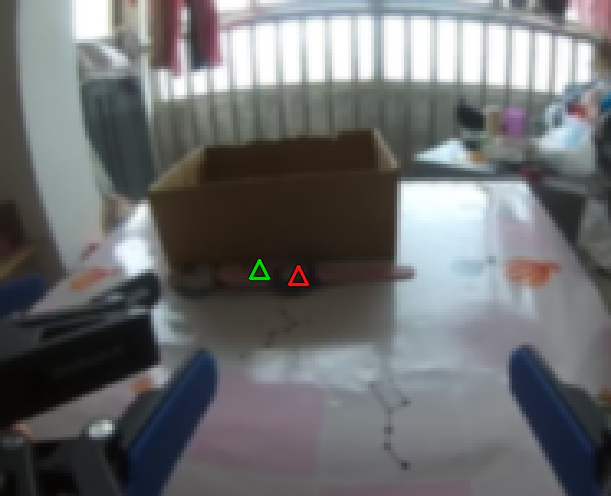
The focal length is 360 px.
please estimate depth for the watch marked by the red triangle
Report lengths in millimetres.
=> 367 mm
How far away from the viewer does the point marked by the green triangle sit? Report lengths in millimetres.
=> 392 mm
